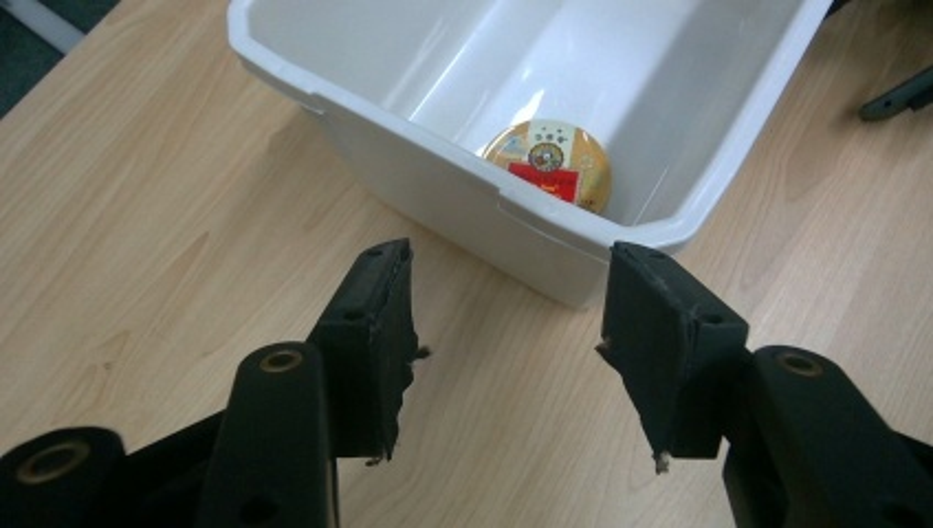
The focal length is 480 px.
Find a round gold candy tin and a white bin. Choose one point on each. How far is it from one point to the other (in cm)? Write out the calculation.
Round gold candy tin: pixel (546, 150), depth ≈ 24.9 cm
White bin: pixel (416, 73), depth ≈ 29.7 cm
Offset across the image ≈ 9.4 cm
Depth offset = 29.7 - 24.9 = 4.8 cm
Total distance = sqrt(offset across the image^2 + depth offset^2) = sqrt(9.4^2 + 4.8^2) = 10.6 cm
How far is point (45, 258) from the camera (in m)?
0.299
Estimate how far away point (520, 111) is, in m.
0.291
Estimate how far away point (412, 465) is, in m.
0.239
